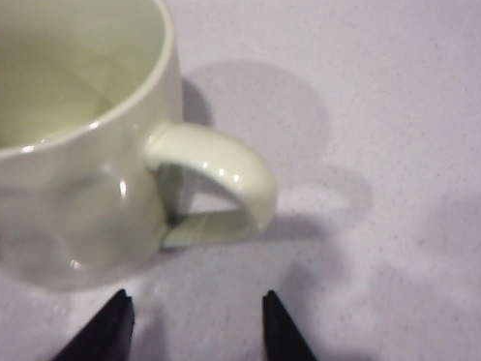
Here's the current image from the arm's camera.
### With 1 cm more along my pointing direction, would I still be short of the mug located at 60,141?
yep

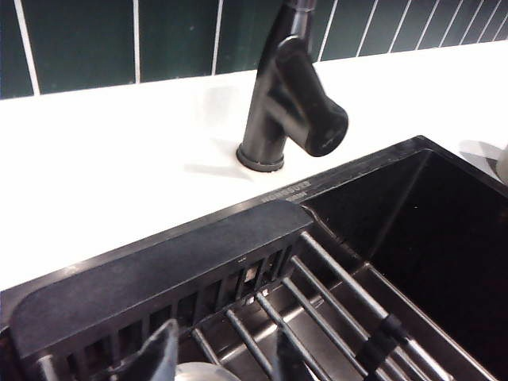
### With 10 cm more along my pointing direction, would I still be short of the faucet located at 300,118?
yep

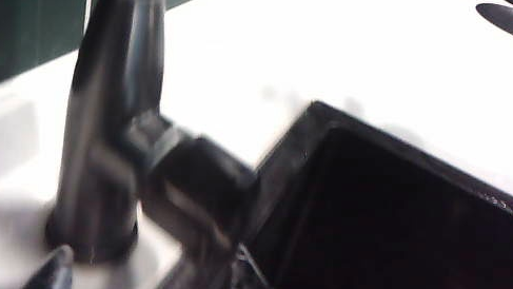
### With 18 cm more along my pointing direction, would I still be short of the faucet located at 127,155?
nope

